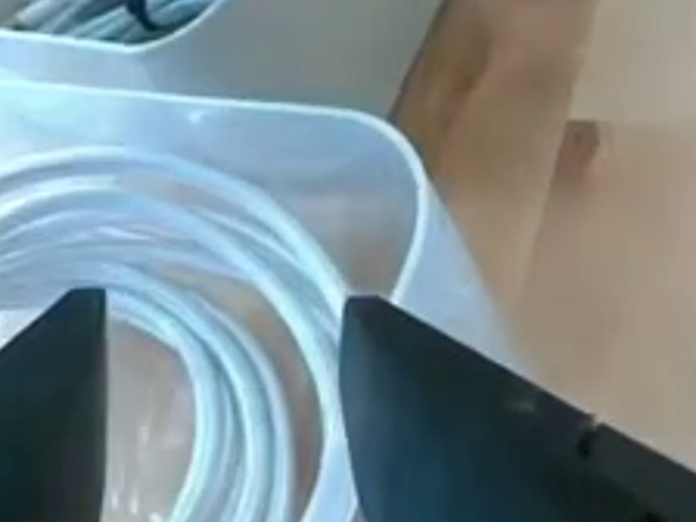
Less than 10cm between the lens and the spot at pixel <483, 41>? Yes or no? No
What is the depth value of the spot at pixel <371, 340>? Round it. Close to 10cm.
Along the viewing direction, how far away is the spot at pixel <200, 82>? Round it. 24cm, roughly.
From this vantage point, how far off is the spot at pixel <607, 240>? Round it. Its depth is about 25cm.
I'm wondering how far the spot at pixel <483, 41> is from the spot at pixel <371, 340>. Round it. Close to 20cm.
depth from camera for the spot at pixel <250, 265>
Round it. It's roughly 24cm from the lens.
